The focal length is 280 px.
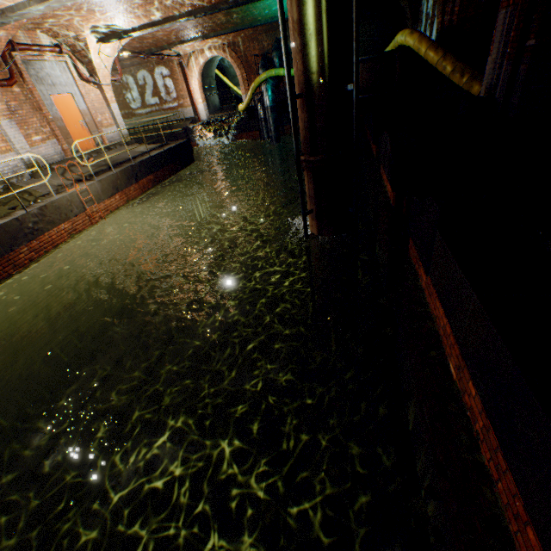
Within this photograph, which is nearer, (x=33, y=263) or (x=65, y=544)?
(x=65, y=544)

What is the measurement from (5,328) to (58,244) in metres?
2.72

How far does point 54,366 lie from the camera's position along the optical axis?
8.34 meters

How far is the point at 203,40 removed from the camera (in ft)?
48.6

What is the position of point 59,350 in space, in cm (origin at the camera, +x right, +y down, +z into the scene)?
(-665, 232, 850)

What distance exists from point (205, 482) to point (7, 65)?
14.1 metres

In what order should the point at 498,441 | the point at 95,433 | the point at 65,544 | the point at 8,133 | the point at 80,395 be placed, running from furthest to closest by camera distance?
1. the point at 8,133
2. the point at 80,395
3. the point at 95,433
4. the point at 65,544
5. the point at 498,441

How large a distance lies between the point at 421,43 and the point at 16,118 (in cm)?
1332

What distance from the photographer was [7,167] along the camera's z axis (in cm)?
917

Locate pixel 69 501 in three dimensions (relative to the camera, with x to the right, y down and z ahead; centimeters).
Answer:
(-471, 516, 629)

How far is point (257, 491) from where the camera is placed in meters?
5.96

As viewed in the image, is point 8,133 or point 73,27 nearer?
point 8,133

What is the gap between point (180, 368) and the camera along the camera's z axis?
9.10 meters

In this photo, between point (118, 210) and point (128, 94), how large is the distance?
1675 cm

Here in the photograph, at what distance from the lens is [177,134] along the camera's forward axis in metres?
20.3

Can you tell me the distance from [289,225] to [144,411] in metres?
12.3

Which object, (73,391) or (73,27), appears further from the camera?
(73,27)

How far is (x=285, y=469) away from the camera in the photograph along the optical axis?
612 cm

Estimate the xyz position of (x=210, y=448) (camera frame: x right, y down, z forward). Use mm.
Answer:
(-1621, 4305, 6871)

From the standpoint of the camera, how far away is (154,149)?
46.3ft

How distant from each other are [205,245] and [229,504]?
11.7m

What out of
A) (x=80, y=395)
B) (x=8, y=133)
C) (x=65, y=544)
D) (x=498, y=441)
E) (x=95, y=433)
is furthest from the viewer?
(x=8, y=133)

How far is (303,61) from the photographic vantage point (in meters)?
4.50
